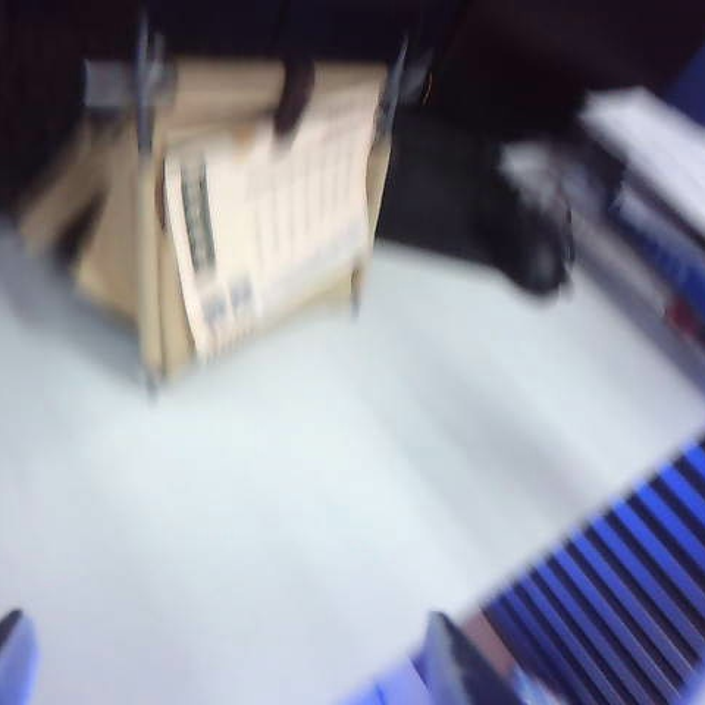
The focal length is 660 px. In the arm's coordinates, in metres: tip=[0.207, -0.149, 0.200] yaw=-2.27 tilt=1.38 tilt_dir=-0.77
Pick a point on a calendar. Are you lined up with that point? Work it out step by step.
Calendar: at (103, 248)
Going straight down, the gripper lands: below the image
Gap right in the image ≈ -0.049 m
Gap up in the image ≈ 0.228 m
Image right, in the arm's axes = (cos(yaw), sin(yaw)) = (cos(-2.27), sin(-2.27)) = (-0.644, -0.765)
Image up, in the arm's axes = (-sin(yaw), cos(yaw)) = (0.765, -0.644)
Move = gap right * image right + gap up * image up = -0.049 * (-0.644, -0.765) + 0.228 * (0.765, -0.644) = (0.206, -0.109) m
Goal = tip + move = (0.207, -0.149) + (0.206, -0.109) = (0.413, -0.258) m
Length of the move = sqrt(0.206^2 + (-0.109)^2) = 0.233 m
Lined up (within 0.02 m)? 0.233 >= 0.02, so no
